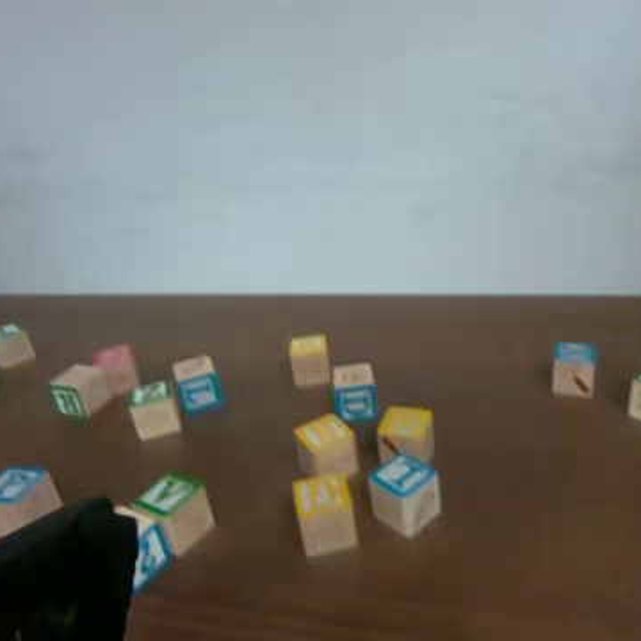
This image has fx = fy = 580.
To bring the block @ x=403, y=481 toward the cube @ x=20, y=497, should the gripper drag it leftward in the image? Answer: Yes.
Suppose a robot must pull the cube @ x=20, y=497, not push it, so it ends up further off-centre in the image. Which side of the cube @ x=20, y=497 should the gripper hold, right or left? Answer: Left.
